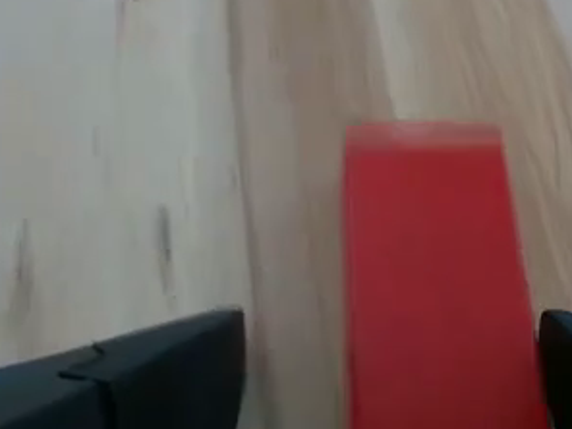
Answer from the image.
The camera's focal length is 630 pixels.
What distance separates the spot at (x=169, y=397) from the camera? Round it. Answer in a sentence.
It's about 0.08 m away.

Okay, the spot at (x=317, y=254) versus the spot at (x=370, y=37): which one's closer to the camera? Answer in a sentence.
The spot at (x=317, y=254) is nearer the lens.

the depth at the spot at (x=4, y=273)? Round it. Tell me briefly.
Close to 0.12 m.

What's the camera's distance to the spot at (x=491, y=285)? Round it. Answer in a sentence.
The depth is 0.10 m.

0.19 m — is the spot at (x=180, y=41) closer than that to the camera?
Yes

